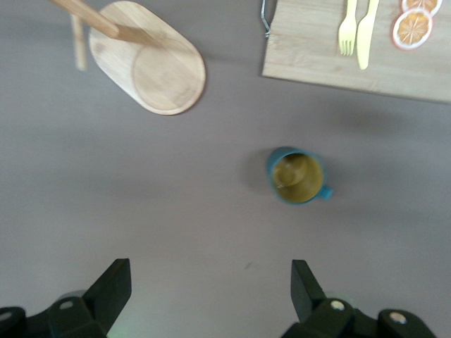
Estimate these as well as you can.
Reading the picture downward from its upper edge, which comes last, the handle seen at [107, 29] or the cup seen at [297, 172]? the cup
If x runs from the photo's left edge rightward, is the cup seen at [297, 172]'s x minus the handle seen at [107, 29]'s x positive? yes
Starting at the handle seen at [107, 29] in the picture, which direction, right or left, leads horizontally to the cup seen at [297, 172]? right
